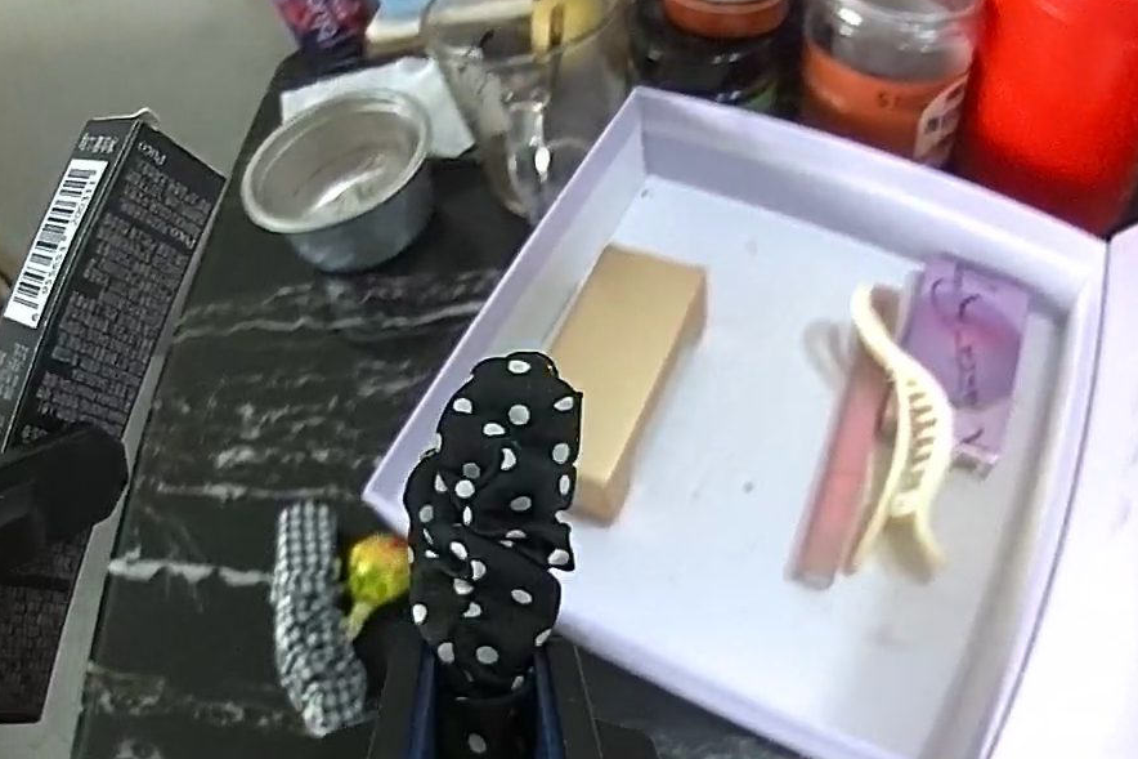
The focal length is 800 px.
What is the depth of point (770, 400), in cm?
30.7
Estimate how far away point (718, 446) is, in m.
0.303
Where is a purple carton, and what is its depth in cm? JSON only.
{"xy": [979, 335], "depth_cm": 27.6}
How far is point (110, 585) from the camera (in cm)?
35.0
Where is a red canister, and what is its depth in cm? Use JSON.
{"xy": [1082, 52], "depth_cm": 21.6}
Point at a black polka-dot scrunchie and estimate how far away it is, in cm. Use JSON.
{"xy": [496, 503], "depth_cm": 11.6}
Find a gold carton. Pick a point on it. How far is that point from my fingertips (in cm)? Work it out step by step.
Where the fingertips would meet: pixel (492, 671), depth ≈ 12.9 cm
Gold carton: pixel (631, 374), depth ≈ 28.5 cm
Forward = object depth − fingertip depth = 28.5 − 12.9 = 15.6 cm
Right of the fingertips ≈ 5.2 cm
Down from the fingertips ≈ -6.5 cm
Straight-line distance = √(forward² + right² + down²) = √(15.6² + 5.2² + (-6.5)²) = 17.7 cm
